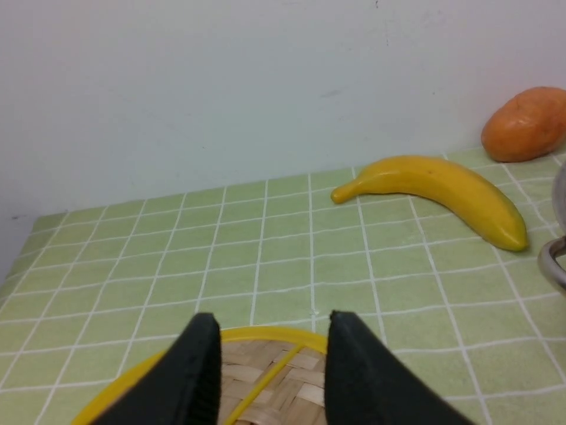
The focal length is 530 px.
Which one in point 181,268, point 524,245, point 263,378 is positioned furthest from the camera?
point 181,268

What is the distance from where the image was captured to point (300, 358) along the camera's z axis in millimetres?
303

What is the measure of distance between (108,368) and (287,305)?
14.0 cm

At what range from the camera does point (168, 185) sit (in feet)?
1.942

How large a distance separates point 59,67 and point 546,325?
0.470 meters

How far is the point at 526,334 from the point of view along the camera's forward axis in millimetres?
341

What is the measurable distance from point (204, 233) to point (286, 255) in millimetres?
100

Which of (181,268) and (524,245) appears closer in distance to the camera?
(524,245)

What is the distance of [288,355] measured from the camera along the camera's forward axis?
1.001 feet

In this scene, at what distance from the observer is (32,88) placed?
1.729ft

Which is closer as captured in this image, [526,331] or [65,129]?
[526,331]

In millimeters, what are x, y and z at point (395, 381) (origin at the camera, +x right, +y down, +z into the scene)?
(18, 27, 86)

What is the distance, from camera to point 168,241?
1.713 feet

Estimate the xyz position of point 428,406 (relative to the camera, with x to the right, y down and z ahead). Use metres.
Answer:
(0.021, 0.028, 0.079)

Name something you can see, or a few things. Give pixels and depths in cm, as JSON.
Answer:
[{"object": "lid", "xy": [272, 378], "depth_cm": 29.3}]

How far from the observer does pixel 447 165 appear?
0.470 m

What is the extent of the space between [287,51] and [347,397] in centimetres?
44.6

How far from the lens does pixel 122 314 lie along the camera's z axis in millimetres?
438
